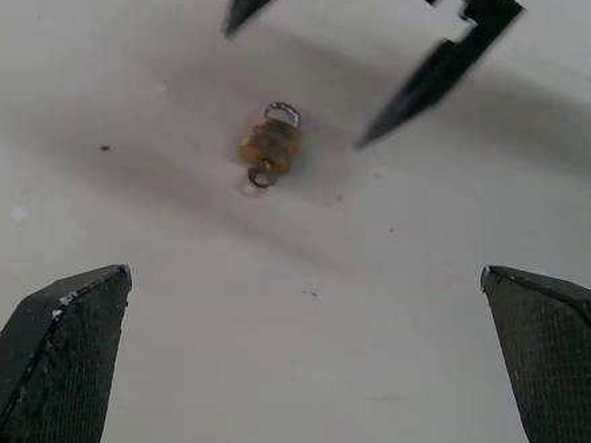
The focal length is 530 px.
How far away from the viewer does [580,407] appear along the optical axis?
7.4cm

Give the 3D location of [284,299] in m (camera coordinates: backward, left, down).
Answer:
(-0.189, 0.004, 0.028)

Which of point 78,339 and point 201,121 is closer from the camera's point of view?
point 78,339

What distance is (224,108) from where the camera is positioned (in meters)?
0.245

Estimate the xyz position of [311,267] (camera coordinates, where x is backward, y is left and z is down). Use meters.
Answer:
(-0.202, -0.006, 0.018)

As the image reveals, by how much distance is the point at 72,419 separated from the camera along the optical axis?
0.070 meters

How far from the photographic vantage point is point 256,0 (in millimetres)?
223

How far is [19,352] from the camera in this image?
0.062 meters

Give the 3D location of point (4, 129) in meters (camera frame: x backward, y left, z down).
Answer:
(-0.205, 0.116, -0.037)

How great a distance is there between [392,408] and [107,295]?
103 millimetres

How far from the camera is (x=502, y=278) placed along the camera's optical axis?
0.096m

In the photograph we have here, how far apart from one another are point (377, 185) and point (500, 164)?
70 mm

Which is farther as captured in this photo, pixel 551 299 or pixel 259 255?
pixel 259 255

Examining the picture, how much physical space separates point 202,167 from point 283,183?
0.114ft

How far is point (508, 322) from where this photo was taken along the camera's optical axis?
3.75 inches

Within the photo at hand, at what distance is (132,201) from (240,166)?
0.049m

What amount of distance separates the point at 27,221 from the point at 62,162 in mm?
32

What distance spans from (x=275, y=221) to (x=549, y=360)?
14.0cm

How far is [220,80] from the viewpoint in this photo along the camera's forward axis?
0.837 ft

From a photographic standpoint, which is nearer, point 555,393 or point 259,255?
point 555,393

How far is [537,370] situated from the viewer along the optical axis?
0.085 metres
